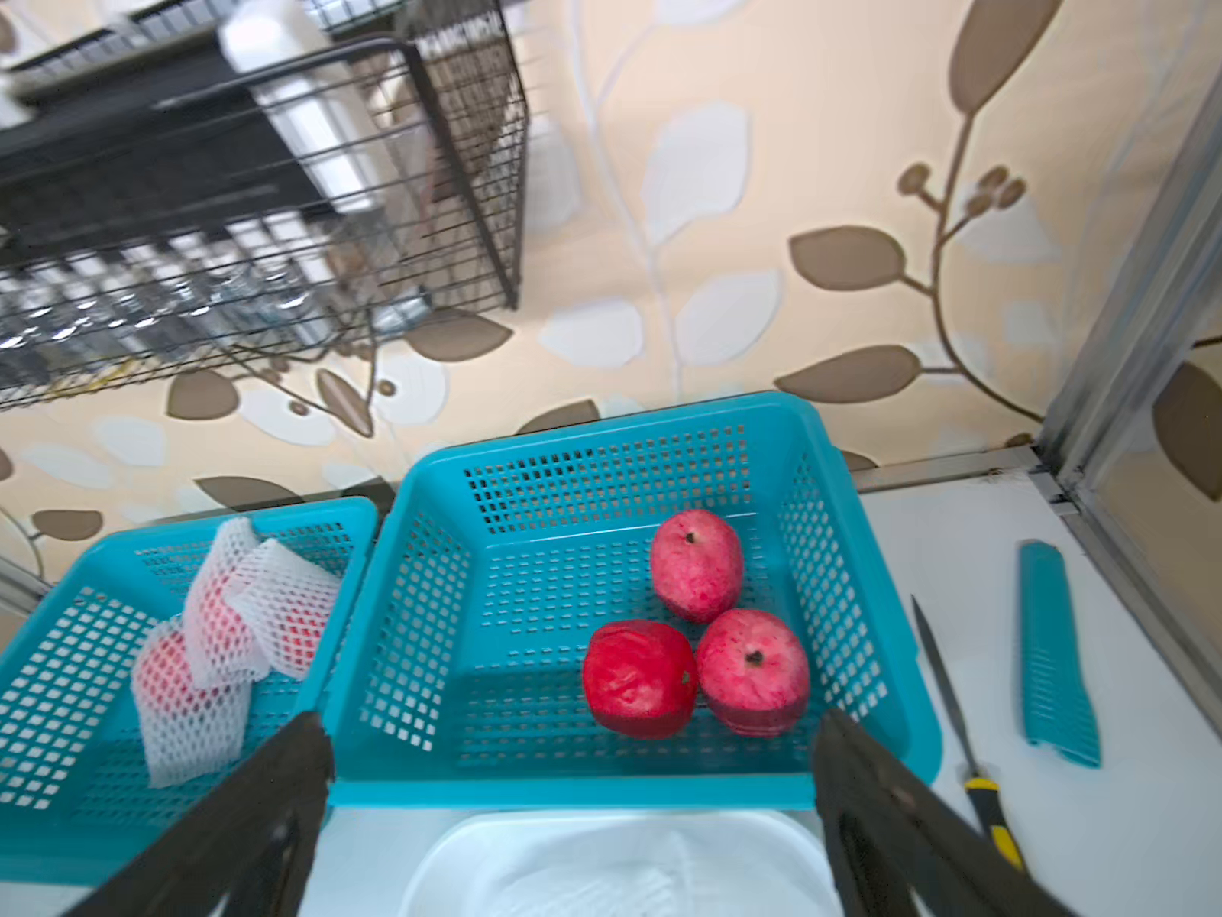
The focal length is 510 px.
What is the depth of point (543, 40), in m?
0.275
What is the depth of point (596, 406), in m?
0.445
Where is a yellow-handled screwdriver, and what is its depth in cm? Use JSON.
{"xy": [984, 791], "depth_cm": 29.6}
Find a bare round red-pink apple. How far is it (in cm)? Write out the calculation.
Pixel: (749, 651)
Opposite edges: (698, 672), (809, 672)
Apparent span = 809 - 698 = 111 px
Real span ≈ 6.5 cm
Depth = focal length × real span / apparent span = 510 × 6.5 / 111 = 29.9 cm
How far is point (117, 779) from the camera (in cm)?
47.1
